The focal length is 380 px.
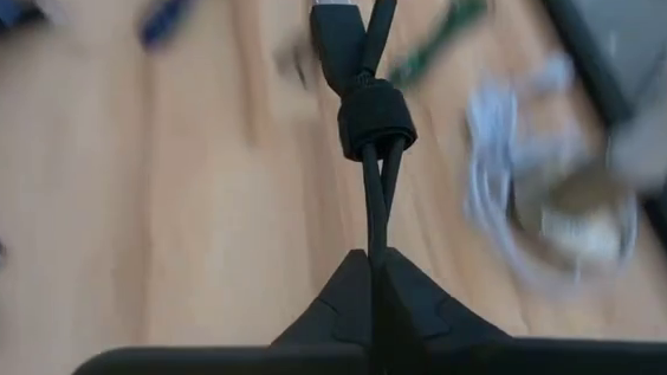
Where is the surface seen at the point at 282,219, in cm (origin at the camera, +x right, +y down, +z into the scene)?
(-3.8, 2.4, 28.2)

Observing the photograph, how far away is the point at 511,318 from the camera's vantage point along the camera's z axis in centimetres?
26.4

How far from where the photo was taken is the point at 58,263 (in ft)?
0.837

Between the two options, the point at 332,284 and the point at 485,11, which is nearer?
the point at 332,284

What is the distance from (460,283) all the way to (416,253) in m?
0.037

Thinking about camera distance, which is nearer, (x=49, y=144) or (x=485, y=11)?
(x=49, y=144)

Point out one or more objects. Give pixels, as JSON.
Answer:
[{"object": "black USB cable", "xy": [366, 103]}]

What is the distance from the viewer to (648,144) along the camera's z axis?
0.214 meters

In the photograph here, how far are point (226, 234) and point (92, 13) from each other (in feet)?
0.830

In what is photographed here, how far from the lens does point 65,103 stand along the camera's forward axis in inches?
12.17

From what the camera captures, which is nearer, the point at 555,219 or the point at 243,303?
the point at 243,303

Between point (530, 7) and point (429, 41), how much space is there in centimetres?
13.6

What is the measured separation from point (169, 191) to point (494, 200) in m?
0.238

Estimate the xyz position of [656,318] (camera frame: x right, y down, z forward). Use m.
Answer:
(0.235, 0.095, 0.272)

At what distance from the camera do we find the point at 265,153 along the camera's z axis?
30.5cm

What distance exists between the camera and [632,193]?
0.244 meters

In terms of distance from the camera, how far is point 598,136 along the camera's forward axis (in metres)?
0.338

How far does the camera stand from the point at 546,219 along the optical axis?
0.281 m
